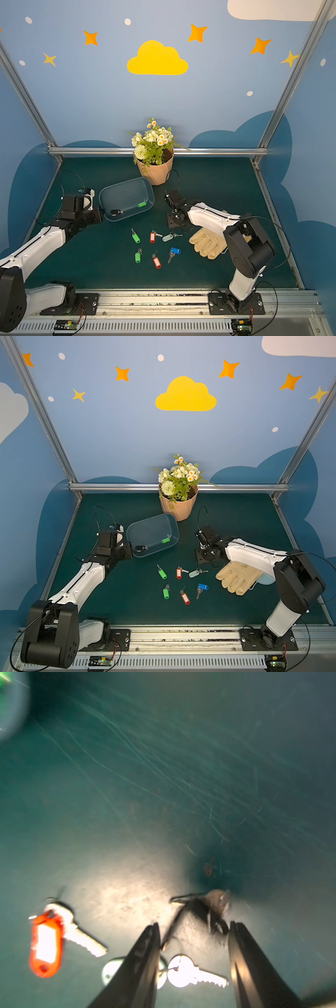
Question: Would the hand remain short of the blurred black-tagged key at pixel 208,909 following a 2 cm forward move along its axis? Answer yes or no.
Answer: Yes.

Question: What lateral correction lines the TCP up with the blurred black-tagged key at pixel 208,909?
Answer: Something like 0.8 cm right.

